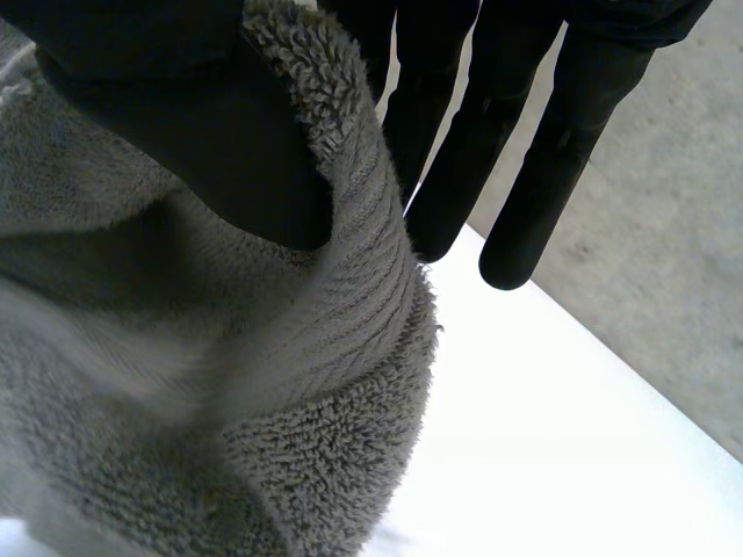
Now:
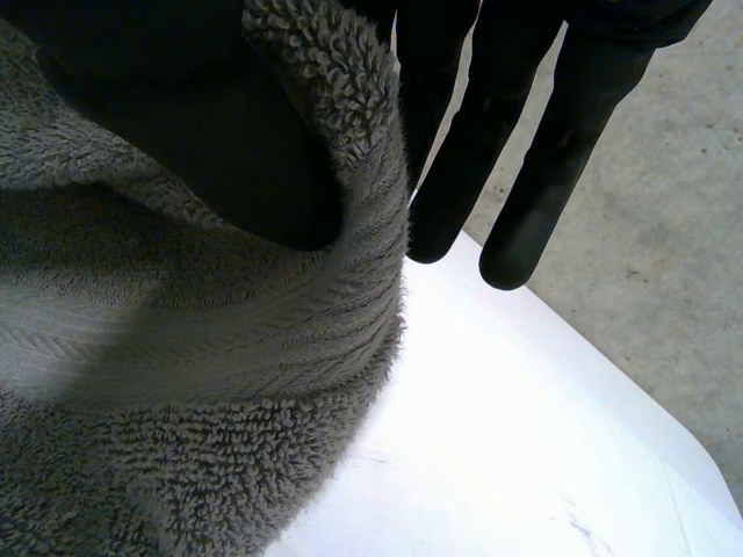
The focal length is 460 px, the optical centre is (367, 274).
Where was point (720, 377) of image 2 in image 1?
out of view
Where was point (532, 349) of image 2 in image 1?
[624, 427]
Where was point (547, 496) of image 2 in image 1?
out of view
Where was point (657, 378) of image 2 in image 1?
out of view
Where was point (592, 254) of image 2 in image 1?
[690, 320]
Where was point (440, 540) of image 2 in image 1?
out of view
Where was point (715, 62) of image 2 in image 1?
out of view
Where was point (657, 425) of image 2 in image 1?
out of view
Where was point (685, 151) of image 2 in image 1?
out of view
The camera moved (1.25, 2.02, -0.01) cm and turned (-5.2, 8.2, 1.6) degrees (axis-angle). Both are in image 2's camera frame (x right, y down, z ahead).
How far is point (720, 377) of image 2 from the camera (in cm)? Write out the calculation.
Match in image 1: out of view, so can't triangulate
Depth ≈ 58.6 cm
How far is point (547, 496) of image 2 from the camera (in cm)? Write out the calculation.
Match in image 1: out of view, so can't triangulate
Depth ≈ 29.6 cm
